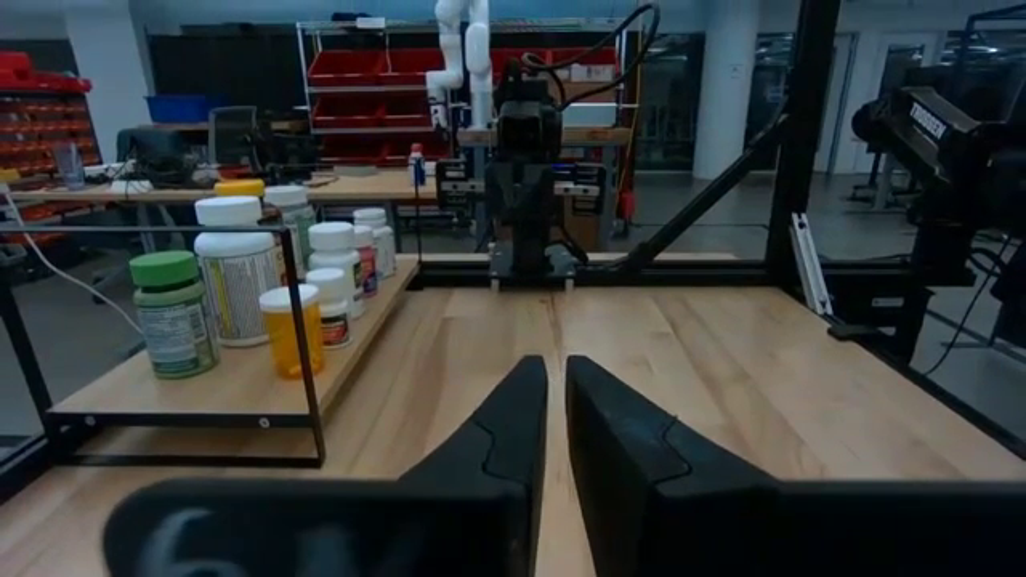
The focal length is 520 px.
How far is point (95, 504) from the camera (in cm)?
34.6
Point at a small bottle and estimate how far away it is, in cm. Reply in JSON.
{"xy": [329, 279], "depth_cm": 45.3}
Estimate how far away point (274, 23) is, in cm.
458.6
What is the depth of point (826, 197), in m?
4.828
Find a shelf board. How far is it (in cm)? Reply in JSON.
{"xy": [241, 390], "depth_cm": 39.8}
